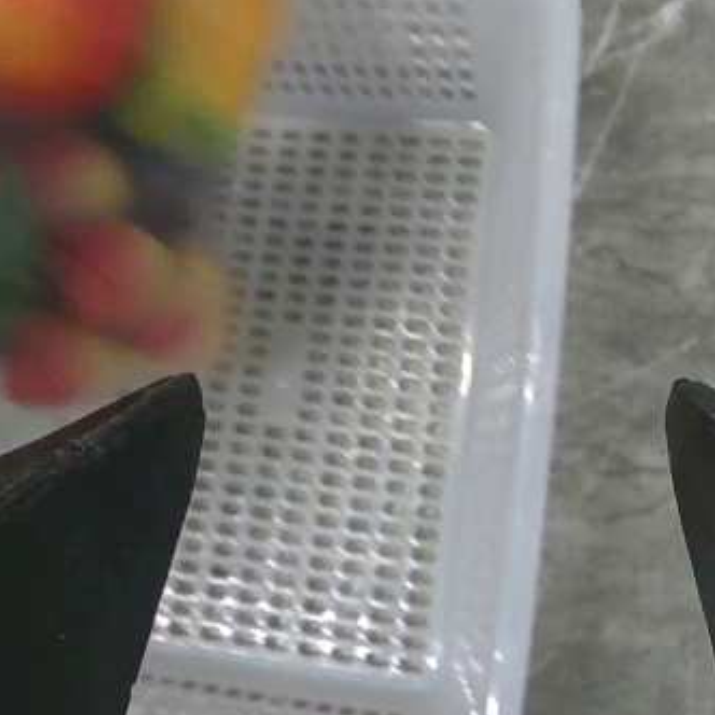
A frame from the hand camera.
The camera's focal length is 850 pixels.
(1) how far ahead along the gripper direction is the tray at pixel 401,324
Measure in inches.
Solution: 6.8
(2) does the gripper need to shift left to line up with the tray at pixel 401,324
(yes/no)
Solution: yes
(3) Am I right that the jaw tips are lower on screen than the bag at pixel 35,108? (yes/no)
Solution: yes
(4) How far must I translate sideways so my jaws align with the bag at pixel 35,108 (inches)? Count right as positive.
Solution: -4.9
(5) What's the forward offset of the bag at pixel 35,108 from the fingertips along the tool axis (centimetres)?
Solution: 12.3
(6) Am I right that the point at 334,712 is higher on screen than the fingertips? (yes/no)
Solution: no
